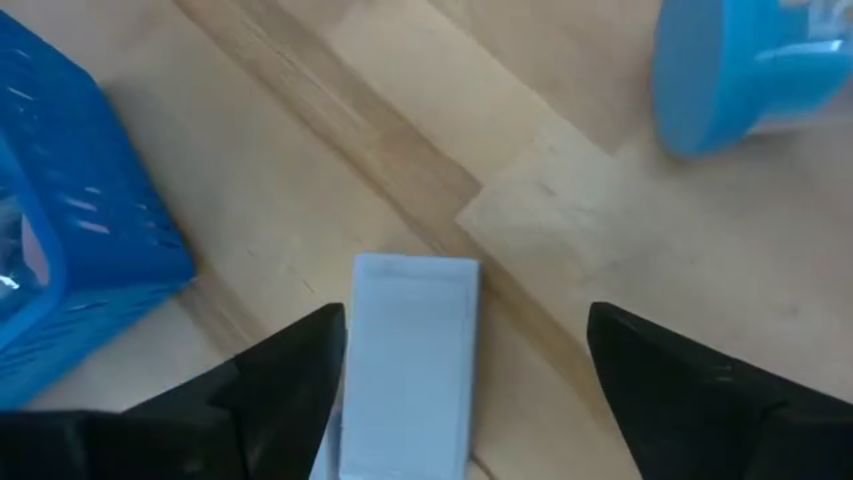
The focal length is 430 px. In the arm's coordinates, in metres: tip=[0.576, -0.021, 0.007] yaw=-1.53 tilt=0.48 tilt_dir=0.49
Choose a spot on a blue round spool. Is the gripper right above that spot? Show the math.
Blue round spool: pixel (753, 67)
Spot straight below the gripper: (470, 318)
Gap right in the image ≈ 0.060 m
Gap up in the image ≈ 0.053 m
Image right, in the arm's axes = (cos(yaw), sin(yaw)) = (cos(-1.53), sin(-1.53)) = (0.041, -0.999)
Image up, in the arm's axes = (-sin(yaw), cos(yaw)) = (0.999, 0.041)
Move = gap right · image right + gap up · image up = 0.060 · (0.041, -0.999) + 0.053 · (0.999, 0.041) = (0.055, -0.058) m
Target = tip + move = (0.576, -0.021) + (0.055, -0.058) = (0.631, -0.079) m
Length of the move = √(0.055² + (-0.058)²) = 0.080 m
Lined up (within 0.02 m)? 0.080 ≥ 0.02, so no
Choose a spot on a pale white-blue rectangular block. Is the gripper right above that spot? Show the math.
Pale white-blue rectangular block: pixel (411, 360)
Spot straight below the gripper: (470, 318)
Gap right in the image ≈ -0.015 m
Gap up in the image ≈ -0.011 m
Image right, in the arm's axes = (cos(yaw), sin(yaw)) = (cos(-1.53), sin(-1.53)) = (0.041, -0.999)
Image up, in the arm's axes = (-sin(yaw), cos(yaw)) = (0.999, 0.041)
Move = gap right · image right + gap up · image up = -0.015 · (0.041, -0.999) + (-0.011) · (0.999, 0.041) = (-0.012, 0.015) m
Target = tip + move = (0.576, -0.021) + (-0.012, 0.015) = (0.564, -0.006) m
Length of the move = √((-0.012)² + 0.015²) = 0.019 m
Lined up (within 0.02 m)? 0.019 < 0.02, so yes
